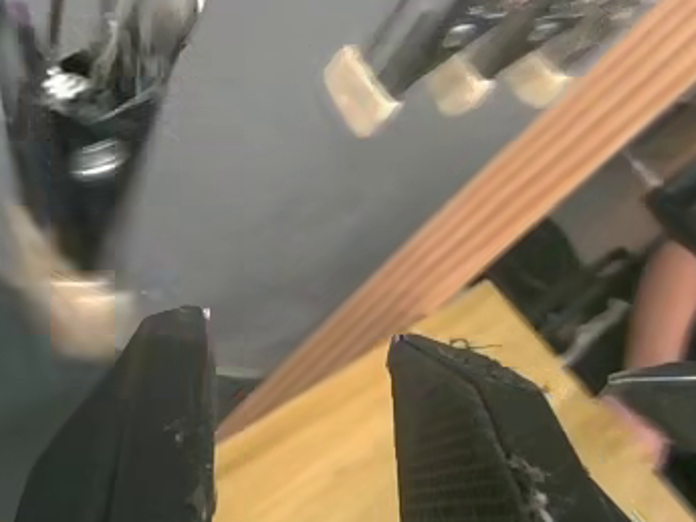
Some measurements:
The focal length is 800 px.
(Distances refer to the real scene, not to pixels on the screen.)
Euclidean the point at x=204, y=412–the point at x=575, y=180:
44 cm
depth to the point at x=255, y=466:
36 cm
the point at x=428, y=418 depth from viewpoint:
9 cm
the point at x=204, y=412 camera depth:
7 cm
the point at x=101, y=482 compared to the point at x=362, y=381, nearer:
The point at x=101, y=482
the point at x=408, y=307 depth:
54 cm
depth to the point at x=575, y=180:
48 cm
